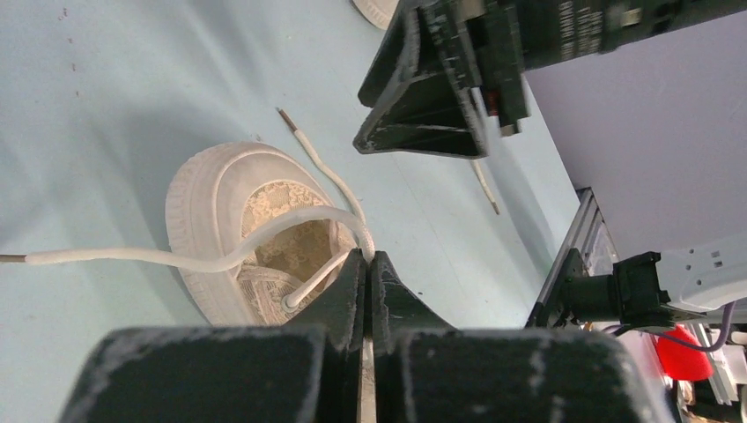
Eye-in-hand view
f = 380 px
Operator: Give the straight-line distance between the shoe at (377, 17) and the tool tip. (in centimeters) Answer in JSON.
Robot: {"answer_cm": 31.2}
